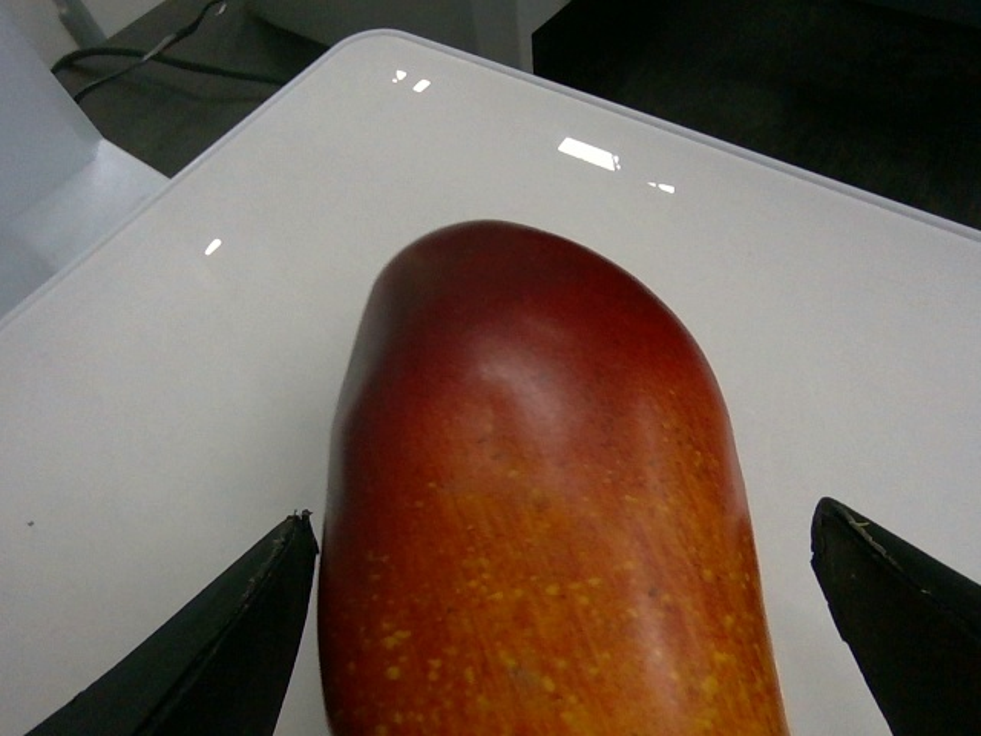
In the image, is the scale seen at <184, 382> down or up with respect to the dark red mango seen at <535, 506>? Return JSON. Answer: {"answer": "up"}
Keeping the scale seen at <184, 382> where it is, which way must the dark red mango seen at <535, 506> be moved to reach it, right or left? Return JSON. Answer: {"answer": "left"}
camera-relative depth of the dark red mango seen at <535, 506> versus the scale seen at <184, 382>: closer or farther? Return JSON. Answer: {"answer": "closer"}
